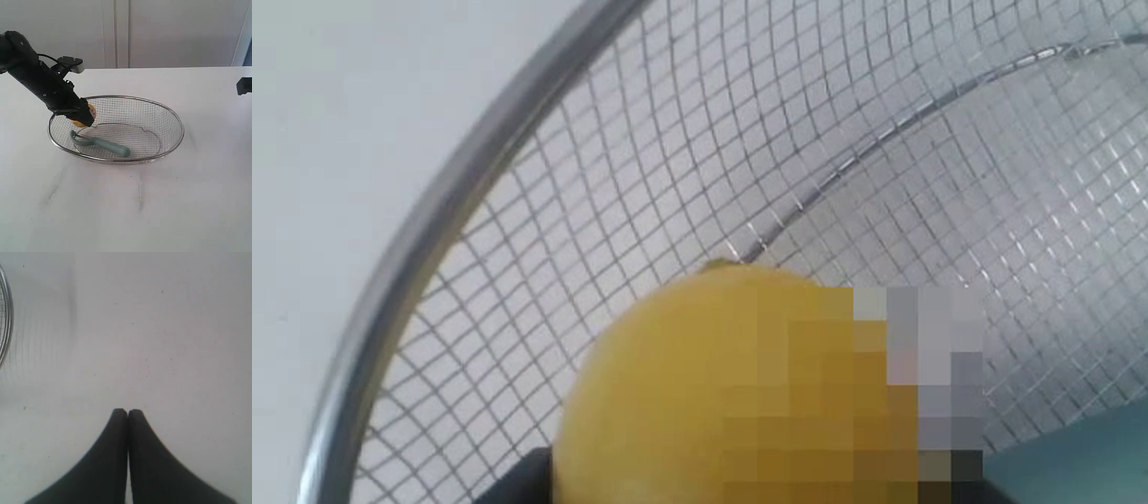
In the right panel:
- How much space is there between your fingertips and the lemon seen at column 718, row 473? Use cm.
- 3.2 centimeters
